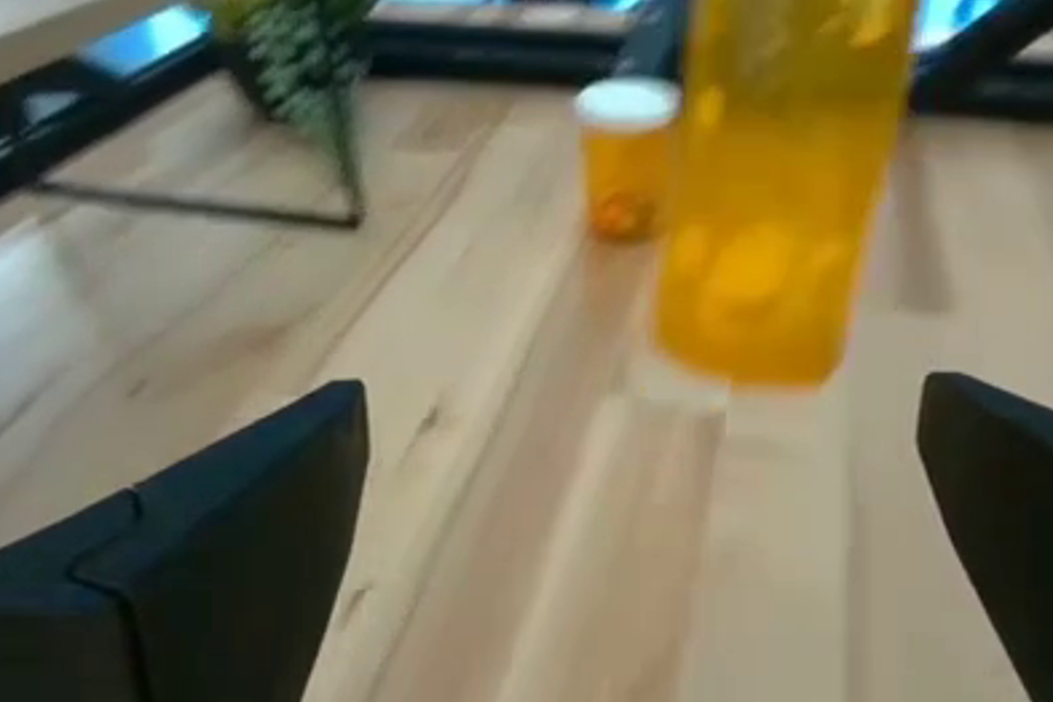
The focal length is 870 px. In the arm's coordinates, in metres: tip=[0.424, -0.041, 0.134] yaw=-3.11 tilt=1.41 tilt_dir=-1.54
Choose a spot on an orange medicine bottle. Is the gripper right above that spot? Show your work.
Orange medicine bottle: pixel (797, 71)
Where the gripper would land: (643, 416)
Error right in the picture ≈ 0.012 m
Error up in the picture ≈ -0.003 m
Picture right, in the arm's axes = (cos(yaw), sin(yaw)) = (cos(-3.11), sin(-3.11)) = (-1.000, -0.032)
Picture up, in the arm's axes = (-sin(yaw), cos(yaw)) = (0.032, -1.000)
Move = error right × picture right + error up × picture up = 0.012 × (-1.000, -0.032) + (-0.003) × (0.032, -1.000) = (-0.012, 0.003) m
Goal = tip + move = (0.424, -0.041) + (-0.012, 0.003) = (0.412, -0.038) m
Distance to move = √((-0.012)² + 0.003²) = 0.012 m
Lined up (within 0.02 m)? 0.012 < 0.02, so yes
